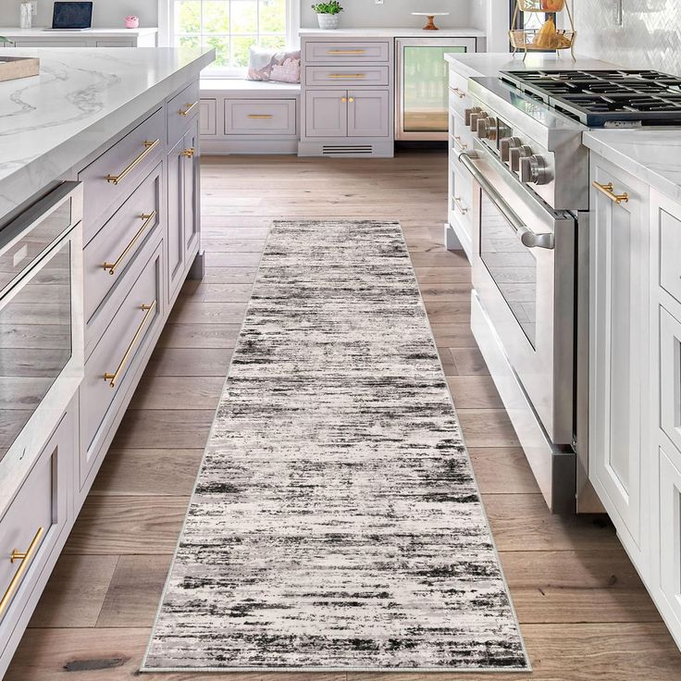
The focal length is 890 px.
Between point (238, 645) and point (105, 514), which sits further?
point (105, 514)

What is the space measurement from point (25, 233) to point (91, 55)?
2.24 meters

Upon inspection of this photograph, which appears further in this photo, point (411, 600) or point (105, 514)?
point (105, 514)

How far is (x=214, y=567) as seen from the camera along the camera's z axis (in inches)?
68.9

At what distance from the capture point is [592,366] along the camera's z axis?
1.77 m

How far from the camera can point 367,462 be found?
2.21m

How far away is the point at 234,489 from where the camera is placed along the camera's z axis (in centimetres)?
207

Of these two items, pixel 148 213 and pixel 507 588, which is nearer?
pixel 507 588

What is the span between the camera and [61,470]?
5.24 ft

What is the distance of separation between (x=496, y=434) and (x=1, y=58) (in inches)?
67.8

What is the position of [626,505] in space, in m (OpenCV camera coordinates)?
(0.50, 0.29, 1.57)

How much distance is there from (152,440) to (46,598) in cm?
71

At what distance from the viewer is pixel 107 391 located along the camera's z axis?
2033 mm

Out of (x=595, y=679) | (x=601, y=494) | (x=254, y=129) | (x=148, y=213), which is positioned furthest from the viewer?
(x=254, y=129)

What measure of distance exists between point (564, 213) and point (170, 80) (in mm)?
1244

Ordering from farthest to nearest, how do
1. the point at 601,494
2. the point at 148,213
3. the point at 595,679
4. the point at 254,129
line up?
the point at 254,129, the point at 148,213, the point at 601,494, the point at 595,679

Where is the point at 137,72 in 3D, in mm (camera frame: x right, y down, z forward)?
(-600, -791, 2643)

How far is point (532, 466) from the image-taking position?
81.7 inches

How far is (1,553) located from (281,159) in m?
5.96

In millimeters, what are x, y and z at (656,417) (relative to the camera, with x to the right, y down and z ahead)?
(491, 120, 1389)

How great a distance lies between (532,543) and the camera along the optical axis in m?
1.85

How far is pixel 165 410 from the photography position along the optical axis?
2531 mm

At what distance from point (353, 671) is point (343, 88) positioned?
19.7ft
